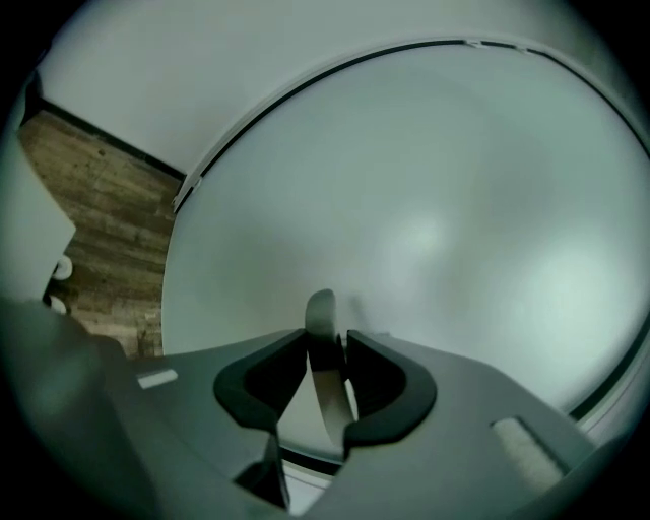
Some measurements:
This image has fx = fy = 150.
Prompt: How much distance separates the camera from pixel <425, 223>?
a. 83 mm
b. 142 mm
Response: b

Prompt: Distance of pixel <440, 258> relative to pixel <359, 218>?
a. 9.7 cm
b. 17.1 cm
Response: a

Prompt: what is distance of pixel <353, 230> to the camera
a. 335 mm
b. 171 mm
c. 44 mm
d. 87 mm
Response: b

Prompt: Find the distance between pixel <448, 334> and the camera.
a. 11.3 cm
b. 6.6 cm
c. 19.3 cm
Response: a

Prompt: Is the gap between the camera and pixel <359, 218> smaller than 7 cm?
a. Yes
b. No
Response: b

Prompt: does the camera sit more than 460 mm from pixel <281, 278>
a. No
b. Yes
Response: a

